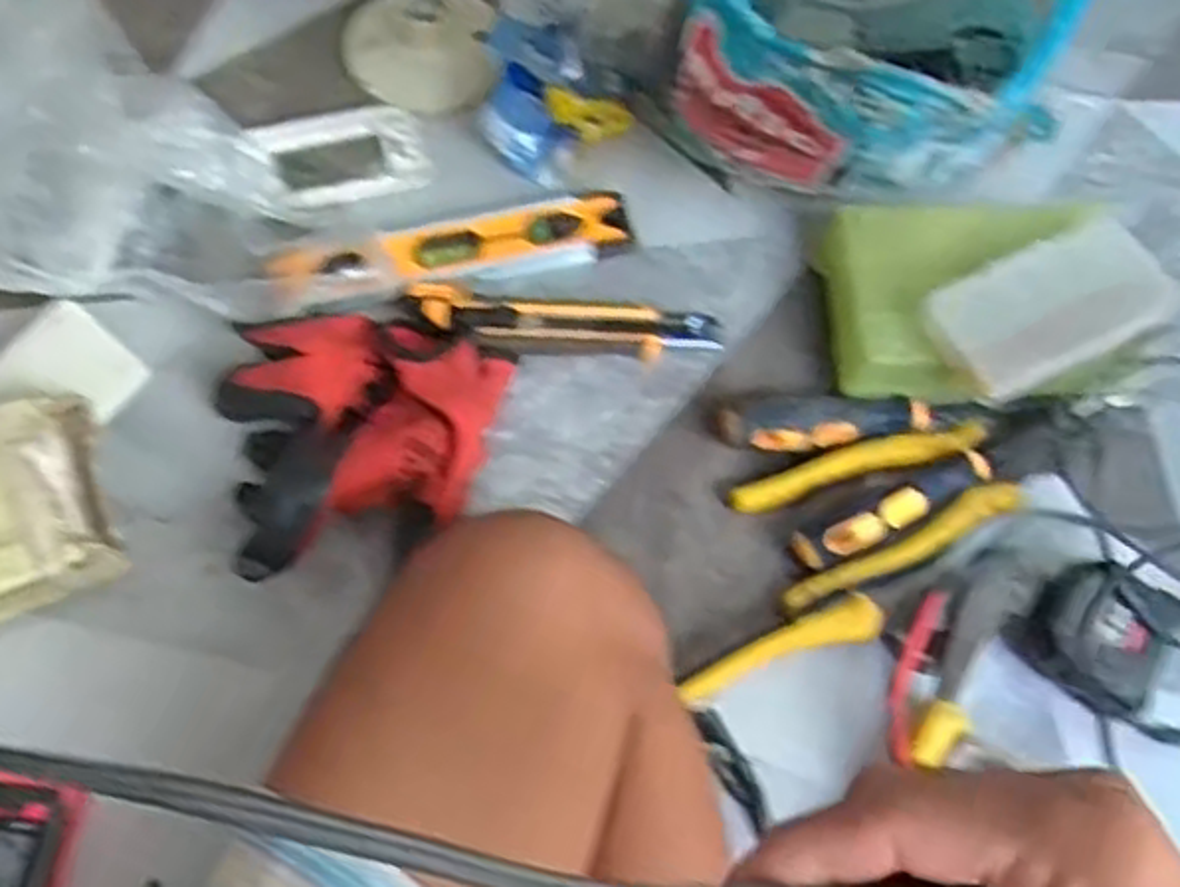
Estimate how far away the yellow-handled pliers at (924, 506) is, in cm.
60.9
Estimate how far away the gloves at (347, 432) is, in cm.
60.3
